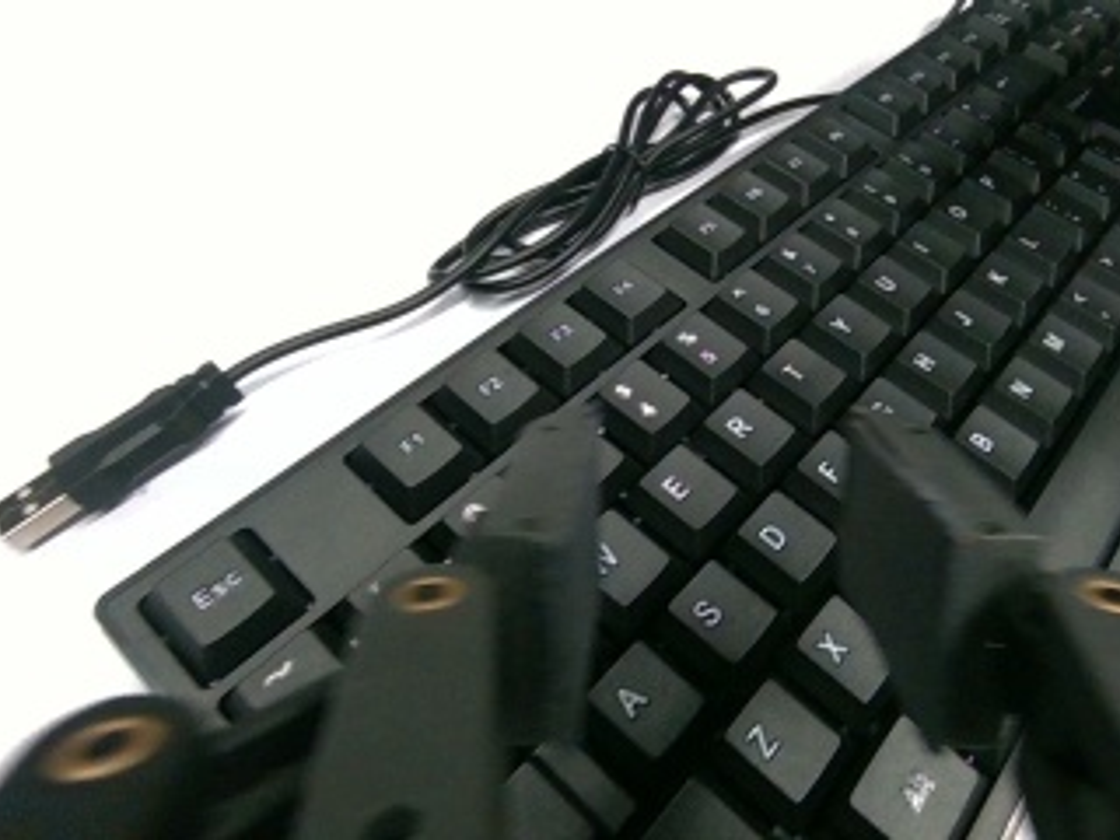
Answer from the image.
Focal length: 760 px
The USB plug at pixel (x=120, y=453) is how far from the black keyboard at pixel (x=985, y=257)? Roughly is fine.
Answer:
8 in.
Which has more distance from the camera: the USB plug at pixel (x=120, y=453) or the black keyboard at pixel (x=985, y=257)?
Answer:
The black keyboard.
